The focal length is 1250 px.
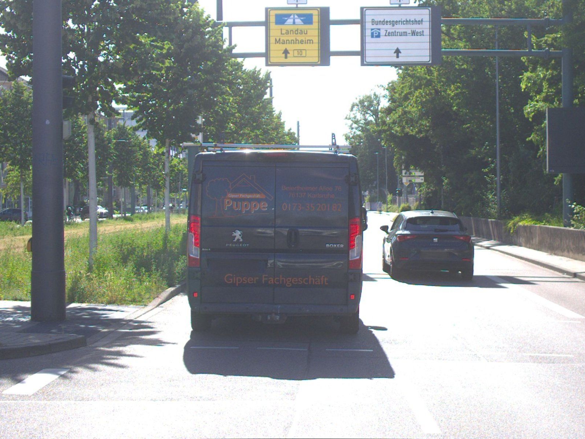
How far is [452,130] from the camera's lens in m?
68.9

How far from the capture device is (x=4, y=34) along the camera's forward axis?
21.2 meters

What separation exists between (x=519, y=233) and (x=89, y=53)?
27.1 meters

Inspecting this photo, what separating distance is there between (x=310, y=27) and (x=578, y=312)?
1918 centimetres

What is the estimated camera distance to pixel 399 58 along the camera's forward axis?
3639cm

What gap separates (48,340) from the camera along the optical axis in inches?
500

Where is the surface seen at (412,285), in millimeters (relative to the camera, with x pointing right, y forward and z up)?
(2317, 24055, -1269)

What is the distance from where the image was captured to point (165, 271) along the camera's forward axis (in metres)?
22.2

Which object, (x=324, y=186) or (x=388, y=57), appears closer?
(x=324, y=186)

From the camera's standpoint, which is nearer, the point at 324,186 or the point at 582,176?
the point at 324,186

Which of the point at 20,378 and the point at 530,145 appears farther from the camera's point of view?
the point at 530,145

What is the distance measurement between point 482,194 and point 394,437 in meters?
58.3

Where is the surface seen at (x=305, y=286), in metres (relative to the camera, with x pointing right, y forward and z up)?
(0.14, 13.83, -0.73)

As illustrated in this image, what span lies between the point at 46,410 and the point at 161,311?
866 cm

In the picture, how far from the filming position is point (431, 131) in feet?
244

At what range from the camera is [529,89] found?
5324 cm

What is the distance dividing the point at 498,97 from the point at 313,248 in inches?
1728

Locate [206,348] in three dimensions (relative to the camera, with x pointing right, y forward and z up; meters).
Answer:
(-0.93, 13.49, -1.38)

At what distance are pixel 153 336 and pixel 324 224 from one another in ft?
8.15

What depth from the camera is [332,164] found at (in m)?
13.8

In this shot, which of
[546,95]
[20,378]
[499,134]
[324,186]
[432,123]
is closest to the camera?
[20,378]

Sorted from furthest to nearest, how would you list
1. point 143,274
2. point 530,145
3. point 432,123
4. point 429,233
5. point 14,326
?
point 432,123, point 530,145, point 429,233, point 143,274, point 14,326

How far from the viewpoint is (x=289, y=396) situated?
1024cm
